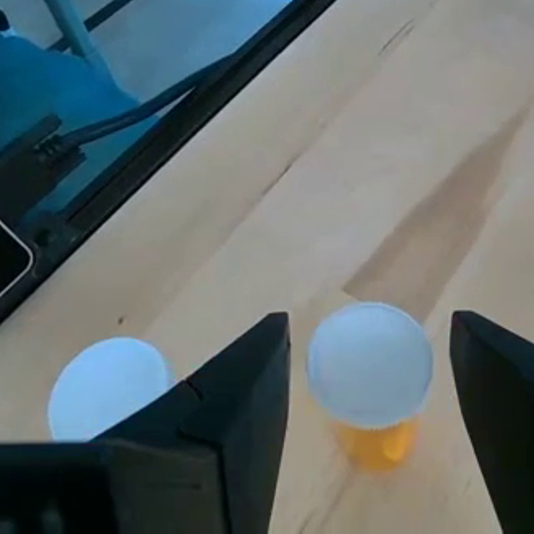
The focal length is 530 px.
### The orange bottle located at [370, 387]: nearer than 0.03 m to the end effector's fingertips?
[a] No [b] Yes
[b] Yes

